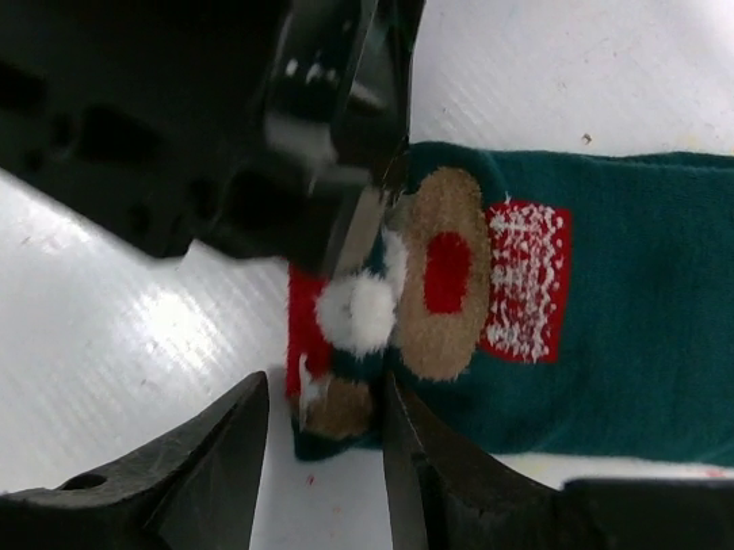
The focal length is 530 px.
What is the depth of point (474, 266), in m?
0.143
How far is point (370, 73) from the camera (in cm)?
10.0
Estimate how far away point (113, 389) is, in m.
0.158
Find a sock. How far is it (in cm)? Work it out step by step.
Location: (566, 304)
Edges: (524, 451), (532, 152)
Apparent span = sqrt((532 - 524)^2 + (451 - 152)^2) = 299 px
Actual span ≈ 8.2 cm
Depth = focal length * actual span / apparent span = 530 * 8.2 / 299 = 14.5 cm
